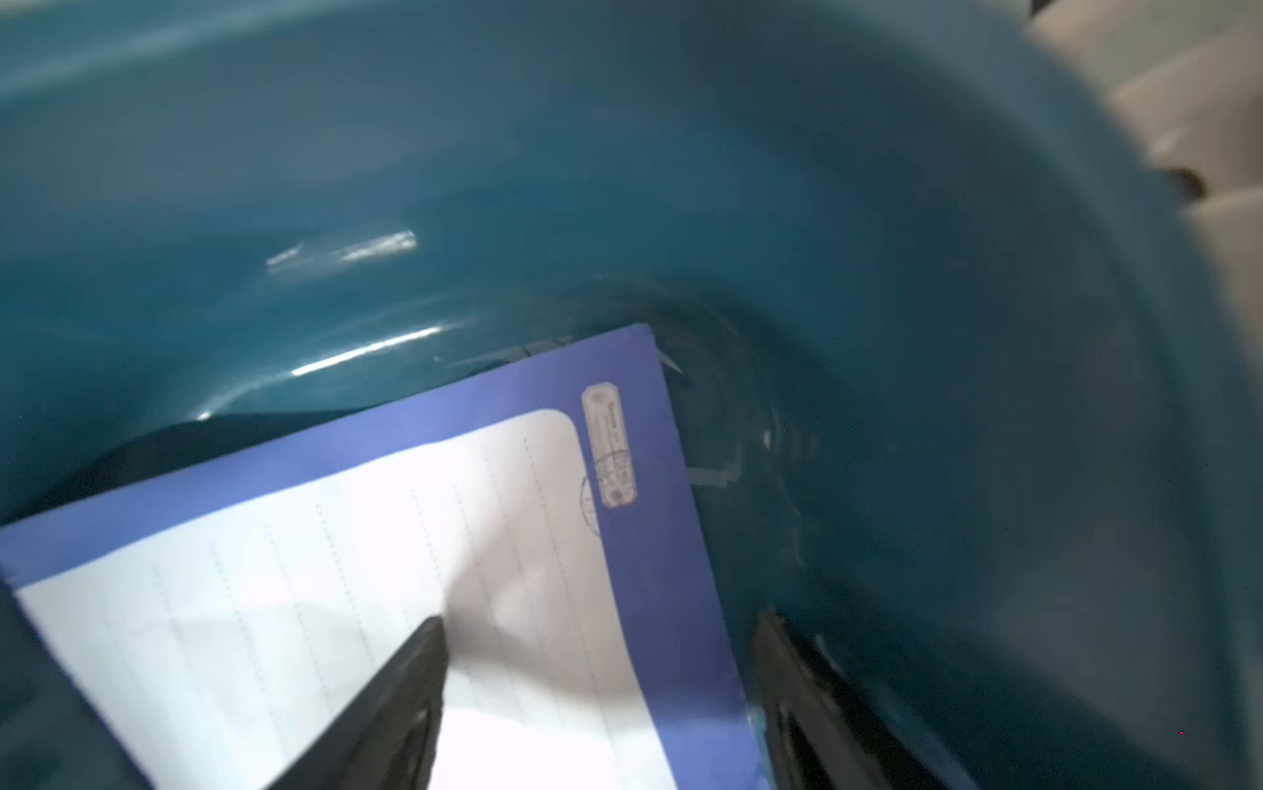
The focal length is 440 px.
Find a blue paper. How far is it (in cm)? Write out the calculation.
Position in the image: (382, 547)
Edges: (97, 711), (707, 554)
Apparent span = √((707 − 97)² + (711 − 554)²) = 630 px
Physical span ≈ 12.3 cm
Distance = focal length × physical span ÷ apparent span = 440 × 12.3 ÷ 630 = 8.6 cm
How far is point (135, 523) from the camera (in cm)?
8.7
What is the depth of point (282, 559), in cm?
9.0
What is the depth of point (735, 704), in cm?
9.8
